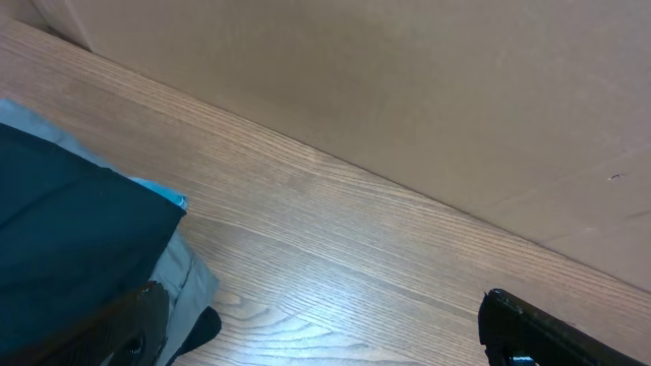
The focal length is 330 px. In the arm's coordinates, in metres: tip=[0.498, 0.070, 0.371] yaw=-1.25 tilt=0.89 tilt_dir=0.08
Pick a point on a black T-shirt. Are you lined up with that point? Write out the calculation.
Black T-shirt: at (61, 244)
Where the gripper would land if lowered vertically: (240, 317)
Offset right in the picture ≈ -0.164 m
Offset up in the picture ≈ 0.052 m
Picture right, in the arm's axes = (cos(yaw), sin(yaw)) = (cos(-1.25), sin(-1.25)) = (0.315, -0.949)
Picture up, in the arm's axes = (-sin(yaw), cos(yaw)) = (0.949, 0.315)
Move = offset right × picture right + offset up × picture up = -0.164 × (0.315, -0.949) + 0.052 × (0.949, 0.315) = (-0.002, 0.172) m
Target = tip + move = (0.498, 0.070) + (-0.002, 0.172) = (0.496, 0.242) m
Length of the move = √((-0.002)² + 0.172²) = 0.172 m
Lined up (within 0.02 m)? 0.172 ≥ 0.02, so no
